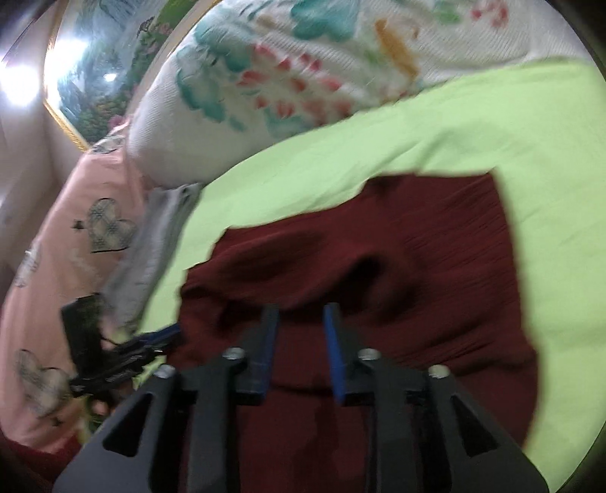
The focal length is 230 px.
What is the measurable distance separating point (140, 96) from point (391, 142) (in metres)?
1.021

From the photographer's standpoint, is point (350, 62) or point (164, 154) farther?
point (164, 154)

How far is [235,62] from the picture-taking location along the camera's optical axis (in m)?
0.344

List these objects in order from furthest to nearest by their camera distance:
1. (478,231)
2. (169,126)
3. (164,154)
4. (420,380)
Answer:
(164,154) > (169,126) > (478,231) > (420,380)

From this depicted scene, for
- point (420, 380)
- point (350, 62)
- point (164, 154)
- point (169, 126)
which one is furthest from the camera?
point (164, 154)

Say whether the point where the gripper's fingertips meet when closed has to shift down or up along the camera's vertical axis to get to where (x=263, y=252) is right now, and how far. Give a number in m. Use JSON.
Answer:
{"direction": "up", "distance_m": 0.030}

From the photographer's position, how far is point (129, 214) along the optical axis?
0.664m

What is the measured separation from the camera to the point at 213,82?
387 millimetres

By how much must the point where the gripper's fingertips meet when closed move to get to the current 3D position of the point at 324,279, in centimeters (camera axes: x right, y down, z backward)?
(1.9, -0.9, -5.7)

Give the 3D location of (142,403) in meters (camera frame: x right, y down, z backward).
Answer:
(-0.051, 0.051, -0.048)

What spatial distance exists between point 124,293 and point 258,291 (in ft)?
1.886

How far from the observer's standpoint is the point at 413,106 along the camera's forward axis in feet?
0.984

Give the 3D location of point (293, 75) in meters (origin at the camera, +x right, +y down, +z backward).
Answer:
(-0.011, -0.329, -0.359)

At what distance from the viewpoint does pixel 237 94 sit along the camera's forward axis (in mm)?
412

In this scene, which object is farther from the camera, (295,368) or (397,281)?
(295,368)

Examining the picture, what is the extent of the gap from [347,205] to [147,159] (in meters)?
0.722

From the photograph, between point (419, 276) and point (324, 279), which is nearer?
point (419, 276)

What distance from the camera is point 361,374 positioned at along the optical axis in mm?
71

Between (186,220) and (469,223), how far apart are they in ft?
2.145

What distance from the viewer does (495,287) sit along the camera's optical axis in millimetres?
115

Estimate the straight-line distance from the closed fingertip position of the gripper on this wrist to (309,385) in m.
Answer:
0.087

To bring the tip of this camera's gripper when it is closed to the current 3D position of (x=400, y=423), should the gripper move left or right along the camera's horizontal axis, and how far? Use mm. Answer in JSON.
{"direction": "right", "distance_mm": 26}

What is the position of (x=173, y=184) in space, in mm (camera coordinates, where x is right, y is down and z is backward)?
(-434, -209, -692)

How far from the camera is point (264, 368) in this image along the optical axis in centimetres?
7.5

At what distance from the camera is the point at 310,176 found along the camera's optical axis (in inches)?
14.51

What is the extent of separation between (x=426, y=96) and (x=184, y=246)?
627mm

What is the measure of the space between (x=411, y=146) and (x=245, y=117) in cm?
37.4
